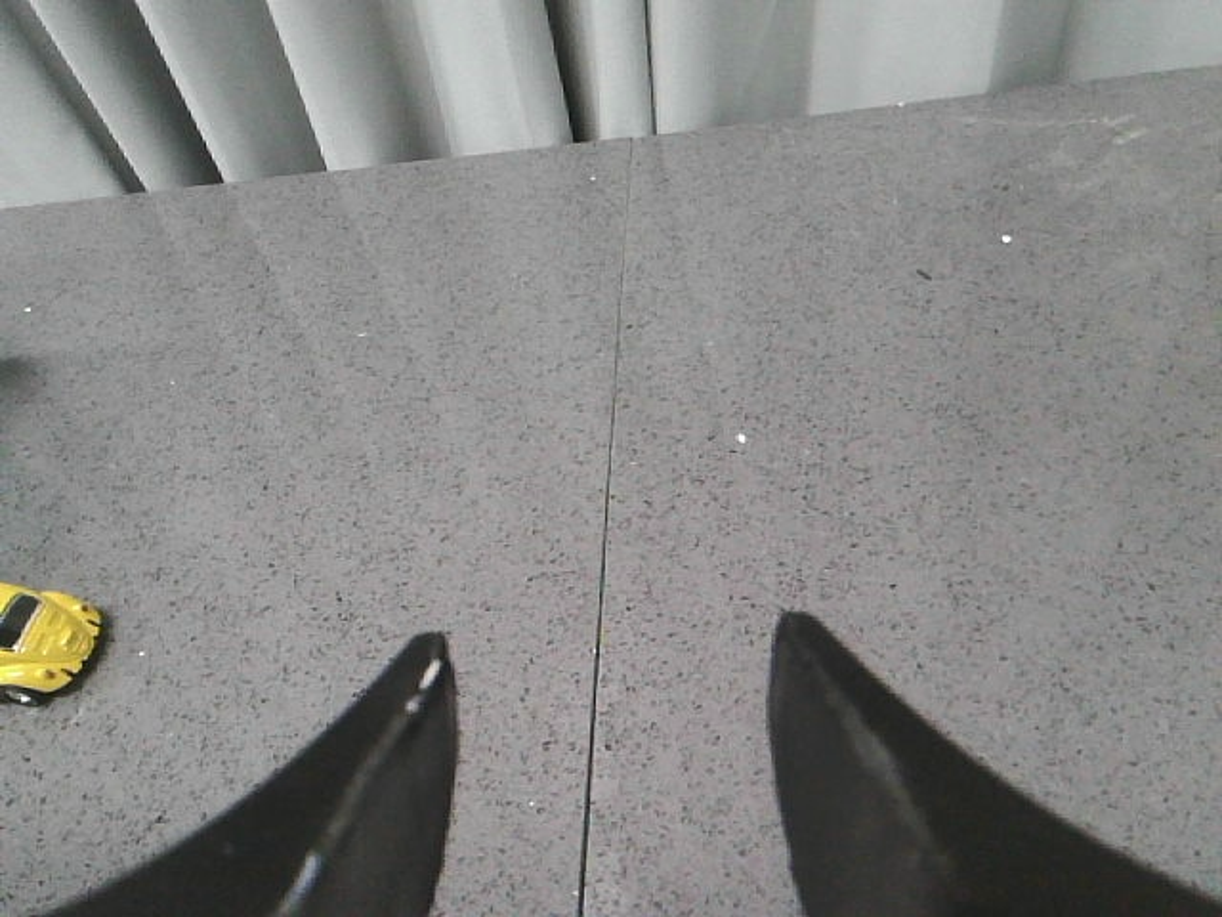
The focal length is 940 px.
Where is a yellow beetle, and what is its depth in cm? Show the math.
Pixel: (48, 629)
Endpoints: (50, 593), (50, 692)
Span in pixels = 692 - 593 = 99 px
Real span ≈ 4.3 cm
Depth = focal length × real span / span in pixels = 940 × 4.3 / 99 = 40.8 cm
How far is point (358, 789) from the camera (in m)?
0.077
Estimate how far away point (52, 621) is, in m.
0.404
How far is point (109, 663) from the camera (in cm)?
41.3
